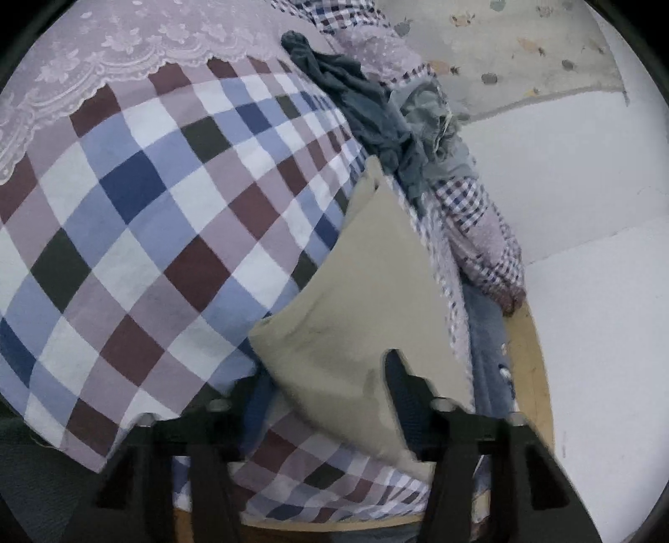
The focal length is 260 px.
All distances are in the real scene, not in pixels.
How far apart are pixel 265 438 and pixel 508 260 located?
50.35 inches

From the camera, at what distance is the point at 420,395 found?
86 millimetres

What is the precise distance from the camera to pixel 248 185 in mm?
126

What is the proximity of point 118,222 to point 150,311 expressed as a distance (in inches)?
1.58

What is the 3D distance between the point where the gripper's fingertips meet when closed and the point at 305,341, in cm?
1.6

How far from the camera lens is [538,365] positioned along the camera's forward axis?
3.142 feet

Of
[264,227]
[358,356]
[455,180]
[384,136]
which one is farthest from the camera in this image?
[455,180]

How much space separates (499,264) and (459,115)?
2.277 feet

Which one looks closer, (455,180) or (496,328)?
(455,180)

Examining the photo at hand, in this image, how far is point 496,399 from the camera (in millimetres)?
742

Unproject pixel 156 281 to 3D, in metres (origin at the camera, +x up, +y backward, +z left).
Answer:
(0.004, -0.089, 0.072)

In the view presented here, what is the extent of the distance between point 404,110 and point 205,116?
735mm

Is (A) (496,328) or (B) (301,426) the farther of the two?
(A) (496,328)

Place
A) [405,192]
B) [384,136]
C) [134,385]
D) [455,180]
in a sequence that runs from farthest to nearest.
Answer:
[455,180]
[405,192]
[384,136]
[134,385]

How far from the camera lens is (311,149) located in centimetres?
18.4

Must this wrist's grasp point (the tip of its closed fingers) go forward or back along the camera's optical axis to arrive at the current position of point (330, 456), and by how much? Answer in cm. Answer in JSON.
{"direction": "forward", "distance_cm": 2.2}

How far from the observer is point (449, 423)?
0.07 m

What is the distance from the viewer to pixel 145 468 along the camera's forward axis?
4.5 centimetres

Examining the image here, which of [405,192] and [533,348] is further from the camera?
[533,348]

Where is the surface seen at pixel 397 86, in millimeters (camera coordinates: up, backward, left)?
(617, -577, -205)

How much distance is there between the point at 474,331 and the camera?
101.7cm

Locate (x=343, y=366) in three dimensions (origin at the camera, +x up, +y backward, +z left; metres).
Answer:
(-0.047, -0.155, -0.009)

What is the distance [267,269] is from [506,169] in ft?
5.11

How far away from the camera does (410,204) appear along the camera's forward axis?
0.51 metres

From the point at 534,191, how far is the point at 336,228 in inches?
63.88

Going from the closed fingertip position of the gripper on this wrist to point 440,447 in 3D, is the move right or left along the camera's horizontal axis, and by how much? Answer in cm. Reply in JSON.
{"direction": "right", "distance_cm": 3.5}

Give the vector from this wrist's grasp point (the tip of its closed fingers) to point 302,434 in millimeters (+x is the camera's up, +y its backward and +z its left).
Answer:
(-55, -12, 16)
